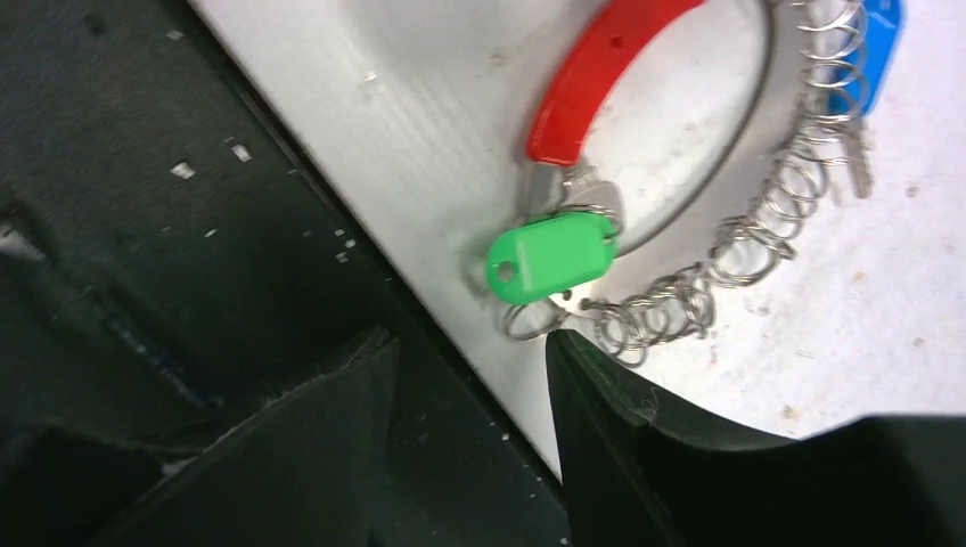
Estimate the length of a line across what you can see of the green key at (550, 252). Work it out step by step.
Physical size: about 2.2 cm
Edges: (540, 221), (562, 290)
Size in the image = sqrt((562 - 540)^2 + (290 - 221)^2) = 72 px
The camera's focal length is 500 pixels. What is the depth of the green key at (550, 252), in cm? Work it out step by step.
Distance = focal length * physical size / size in the image = 500 * 2.2 / 72 = 15.3 cm
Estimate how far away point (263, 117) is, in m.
0.128
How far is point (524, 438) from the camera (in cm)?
18.0
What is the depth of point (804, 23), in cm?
17.2
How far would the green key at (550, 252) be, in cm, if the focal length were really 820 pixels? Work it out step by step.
Distance = focal length * physical size / size in the image = 820 * 2.2 / 72 = 25.1 cm
